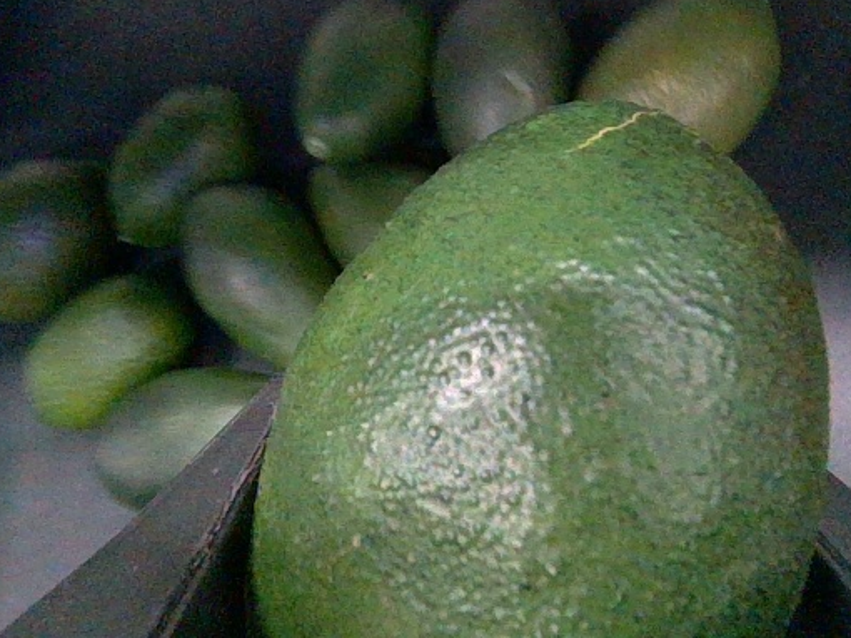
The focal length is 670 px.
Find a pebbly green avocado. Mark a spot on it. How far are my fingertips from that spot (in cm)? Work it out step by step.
Where the fingertips would meet: pixel (486, 394), depth: about 10.0 cm
Pebbly green avocado: pixel (551, 389), depth: about 5.8 cm
Ahead = object depth - fingertip depth = 5.8 - 10.0 = -4.2 cm
Right of the fingertips: about 0.2 cm
Down from the fingertips: about -1.0 cm
Straight-line distance = sqrt(ahead^2 + right^2 + down^2) = sqrt((-4.2)^2 + 0.2^2 + (-1.0)^2) = 4.3 cm
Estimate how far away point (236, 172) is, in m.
0.310
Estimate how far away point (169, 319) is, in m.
0.302
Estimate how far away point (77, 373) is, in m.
0.284
